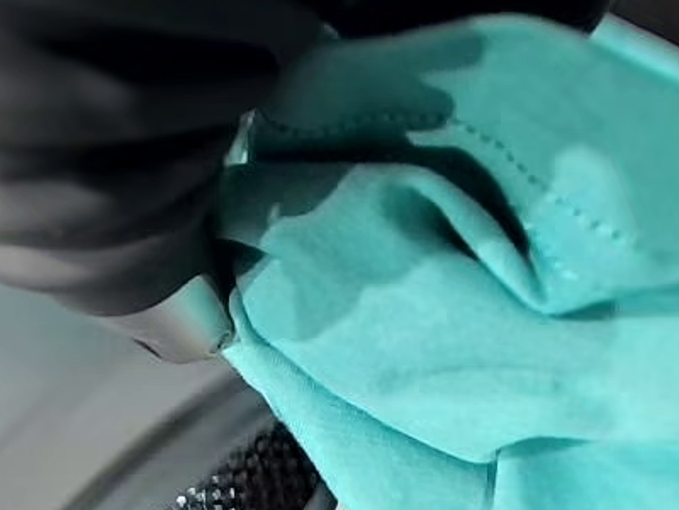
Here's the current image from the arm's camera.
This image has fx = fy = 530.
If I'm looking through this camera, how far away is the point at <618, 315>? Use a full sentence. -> The depth of the point at <618, 315> is 7.9 centimetres.
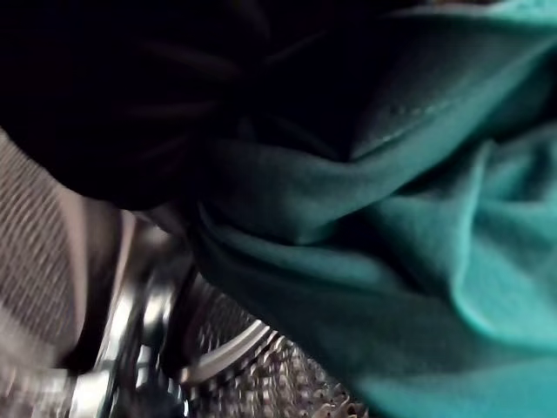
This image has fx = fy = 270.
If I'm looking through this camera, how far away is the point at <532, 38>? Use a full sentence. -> The depth of the point at <532, 38> is 6.5 centimetres.
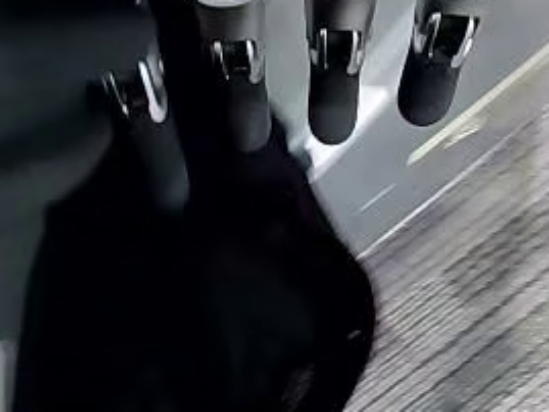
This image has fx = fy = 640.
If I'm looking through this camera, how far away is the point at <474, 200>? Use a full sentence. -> The depth of the point at <474, 200> is 42.2 centimetres.
